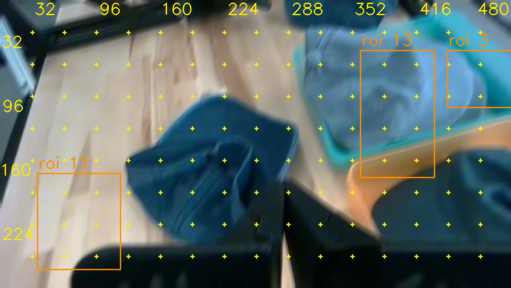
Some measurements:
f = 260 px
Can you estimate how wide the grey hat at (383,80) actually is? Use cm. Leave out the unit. 12.0
